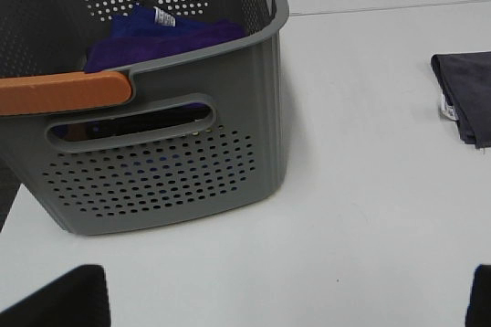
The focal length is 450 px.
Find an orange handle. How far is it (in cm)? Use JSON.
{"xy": [64, 93], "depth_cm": 26.9}
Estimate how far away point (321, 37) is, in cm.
59.9
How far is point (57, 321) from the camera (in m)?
0.095
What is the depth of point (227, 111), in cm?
31.9
